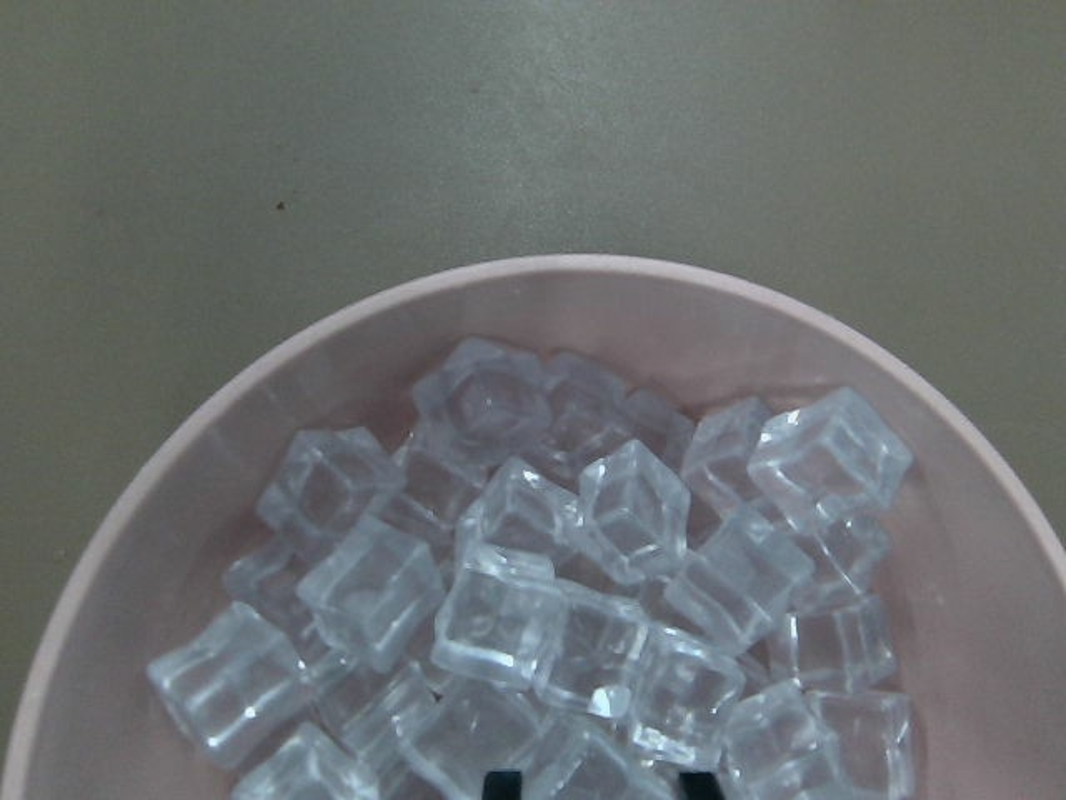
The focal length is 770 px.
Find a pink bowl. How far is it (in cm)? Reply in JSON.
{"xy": [971, 587], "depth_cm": 16.7}
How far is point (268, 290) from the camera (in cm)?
24.1
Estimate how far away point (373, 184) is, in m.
0.249
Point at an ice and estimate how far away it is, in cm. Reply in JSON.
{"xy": [230, 687], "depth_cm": 16.0}
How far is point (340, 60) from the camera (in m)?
0.254
